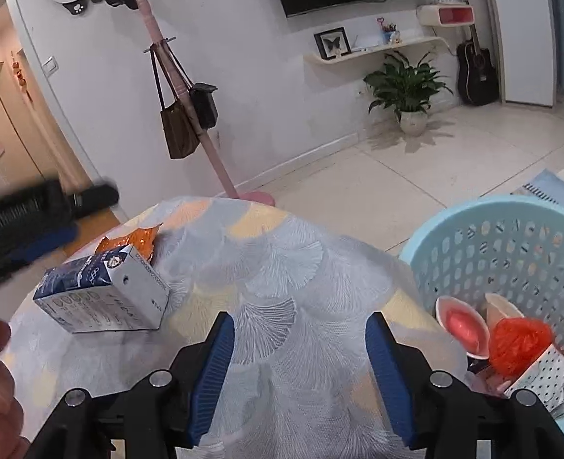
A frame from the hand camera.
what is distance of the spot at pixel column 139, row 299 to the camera About 0.189 metres.
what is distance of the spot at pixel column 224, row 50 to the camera About 1.385 metres.
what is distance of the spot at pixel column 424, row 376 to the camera About 0.074 metres.
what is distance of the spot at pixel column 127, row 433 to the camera About 0.053 metres.
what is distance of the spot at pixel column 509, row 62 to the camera About 1.525 metres.
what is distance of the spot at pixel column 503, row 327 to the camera About 0.272 metres.
